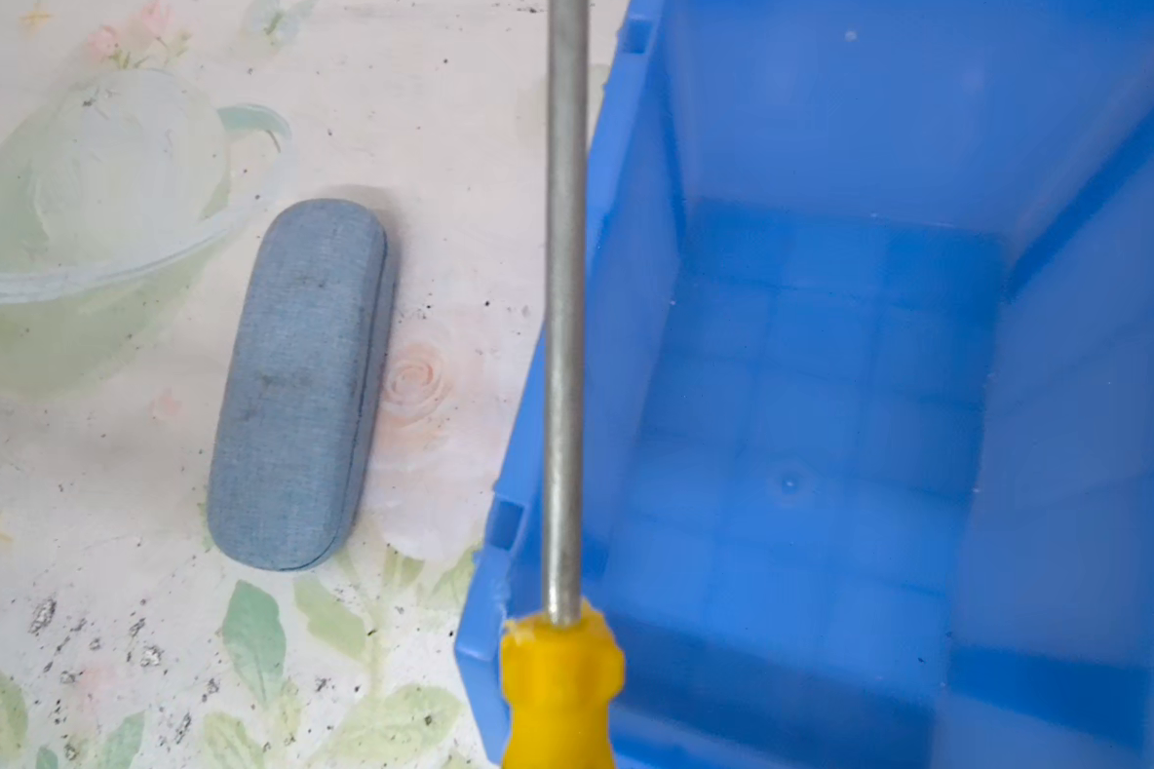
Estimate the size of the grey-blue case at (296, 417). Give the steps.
True size ≈ 15.6 cm
Edge pixels: (268, 569), (337, 200)
Size in pixels = √((337 - 268)² + (569 - 200)²) = 375 px
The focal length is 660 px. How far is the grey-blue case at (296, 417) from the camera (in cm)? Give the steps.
Distance = focal length × true size / size in pixels = 660 × 15.6 / 375 = 27.5 cm
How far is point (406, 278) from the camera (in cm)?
31.9
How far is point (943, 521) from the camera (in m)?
0.241
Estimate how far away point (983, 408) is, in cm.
24.5
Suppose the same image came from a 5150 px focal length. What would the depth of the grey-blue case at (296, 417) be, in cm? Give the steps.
Distance = focal length × true size / size in pixels = 5150 × 15.6 / 375 = 214.2 cm
